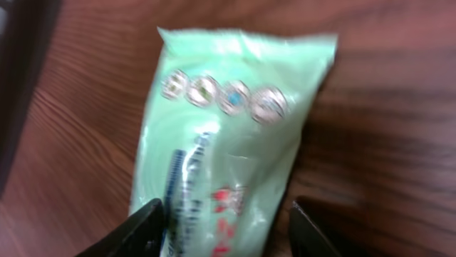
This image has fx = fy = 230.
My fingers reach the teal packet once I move 0 cm to the right, 5 cm up and 2 cm forward.
